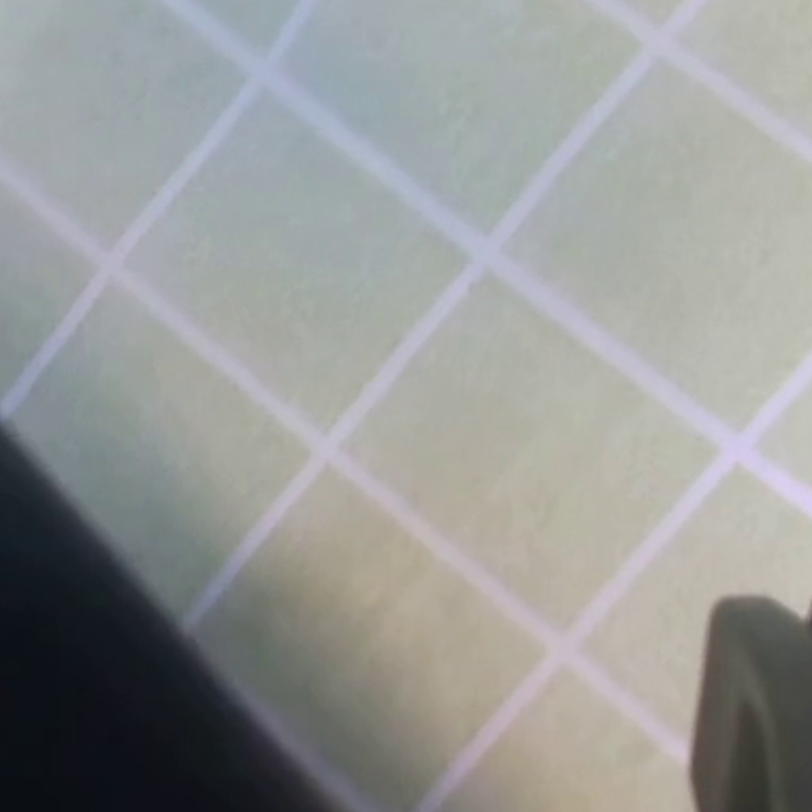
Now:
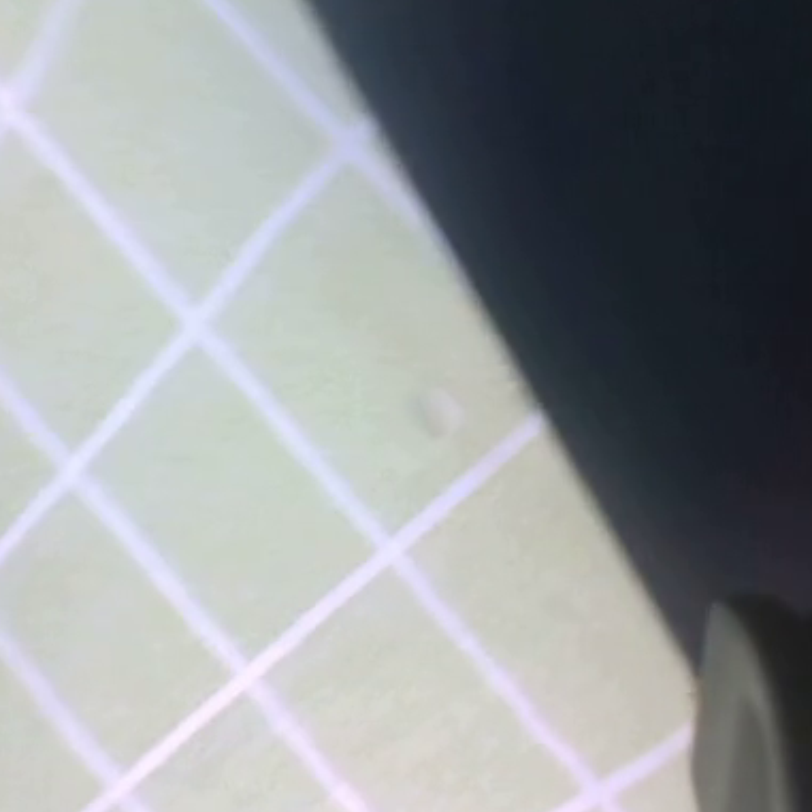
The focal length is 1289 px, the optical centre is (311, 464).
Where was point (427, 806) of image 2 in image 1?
out of view
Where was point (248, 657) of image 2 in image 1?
out of view
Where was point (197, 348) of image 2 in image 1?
out of view
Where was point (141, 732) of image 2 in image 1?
out of view
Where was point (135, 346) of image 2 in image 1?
out of view
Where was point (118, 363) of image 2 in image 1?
out of view
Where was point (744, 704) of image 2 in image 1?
on the gripper
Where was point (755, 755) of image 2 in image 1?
on the gripper
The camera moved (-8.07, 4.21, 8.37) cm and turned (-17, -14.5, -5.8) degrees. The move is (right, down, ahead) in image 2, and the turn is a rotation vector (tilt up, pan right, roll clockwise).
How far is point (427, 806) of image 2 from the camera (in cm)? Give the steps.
In image 1: out of view, so can't triangulate
Estimated depth ≈ 21.9 cm
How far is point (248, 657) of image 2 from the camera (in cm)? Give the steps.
In image 1: out of view, so can't triangulate
Estimated depth ≈ 23.0 cm
